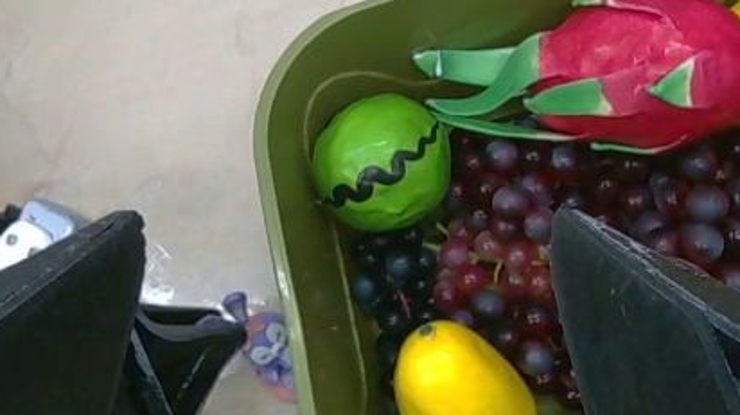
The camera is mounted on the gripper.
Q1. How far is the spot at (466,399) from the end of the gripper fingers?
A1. Approximately 24.3 centimeters.

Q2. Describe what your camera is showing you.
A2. An olive-green bin on a pale surface holds a dragon fruit, dark and reddish grapes, a yellow fruit and a round green object with a wavy black stripe, with dark gripper fingers at the edges.

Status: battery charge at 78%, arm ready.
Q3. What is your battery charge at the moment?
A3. My battery charge is at 78%.

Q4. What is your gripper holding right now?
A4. Nothing that I can see.

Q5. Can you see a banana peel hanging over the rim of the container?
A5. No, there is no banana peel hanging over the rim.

